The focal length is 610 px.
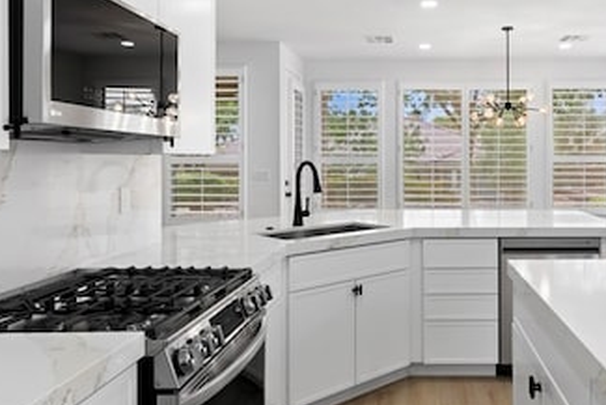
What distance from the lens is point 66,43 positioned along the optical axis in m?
1.65

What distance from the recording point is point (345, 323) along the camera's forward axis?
3.16m

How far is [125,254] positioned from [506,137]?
6.11m

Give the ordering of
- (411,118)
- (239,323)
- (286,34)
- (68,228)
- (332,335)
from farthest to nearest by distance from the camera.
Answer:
(411,118) → (286,34) → (332,335) → (68,228) → (239,323)

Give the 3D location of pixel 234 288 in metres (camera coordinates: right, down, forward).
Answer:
(-0.20, 0.26, 1.97)

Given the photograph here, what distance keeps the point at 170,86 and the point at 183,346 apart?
3.53 ft

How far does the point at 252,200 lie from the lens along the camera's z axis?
702 cm

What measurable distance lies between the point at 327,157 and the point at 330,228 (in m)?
4.49

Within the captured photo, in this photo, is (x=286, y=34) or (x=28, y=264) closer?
(x=28, y=264)

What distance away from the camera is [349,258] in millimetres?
3147

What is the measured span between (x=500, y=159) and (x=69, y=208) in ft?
21.0

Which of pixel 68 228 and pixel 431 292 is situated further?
pixel 431 292

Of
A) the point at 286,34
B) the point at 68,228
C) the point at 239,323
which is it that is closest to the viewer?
the point at 239,323

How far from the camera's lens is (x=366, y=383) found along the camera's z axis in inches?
132

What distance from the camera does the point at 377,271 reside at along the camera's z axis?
331 cm

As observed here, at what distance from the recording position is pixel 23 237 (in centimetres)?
206

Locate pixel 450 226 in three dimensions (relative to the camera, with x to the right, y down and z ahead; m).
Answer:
(0.86, 0.14, 3.48)

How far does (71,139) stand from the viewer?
210cm

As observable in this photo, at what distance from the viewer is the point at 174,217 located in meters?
7.19

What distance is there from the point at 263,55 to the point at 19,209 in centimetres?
520

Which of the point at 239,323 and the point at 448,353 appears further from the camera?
the point at 448,353

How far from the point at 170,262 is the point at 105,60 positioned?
0.86m

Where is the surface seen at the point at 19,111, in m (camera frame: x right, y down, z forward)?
(-0.66, -0.22, 1.58)
